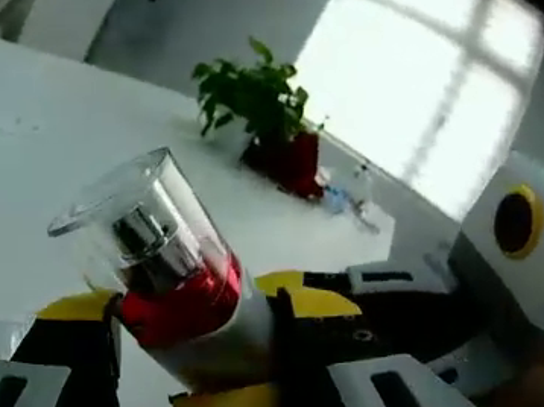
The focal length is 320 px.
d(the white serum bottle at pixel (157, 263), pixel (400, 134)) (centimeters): 241.5
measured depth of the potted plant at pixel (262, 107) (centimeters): 88.0
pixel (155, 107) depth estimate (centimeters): 98.1
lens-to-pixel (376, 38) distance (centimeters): 218.6
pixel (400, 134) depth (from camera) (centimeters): 222.3
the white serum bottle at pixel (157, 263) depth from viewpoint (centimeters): 7.6
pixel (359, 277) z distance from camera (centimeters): 14.8
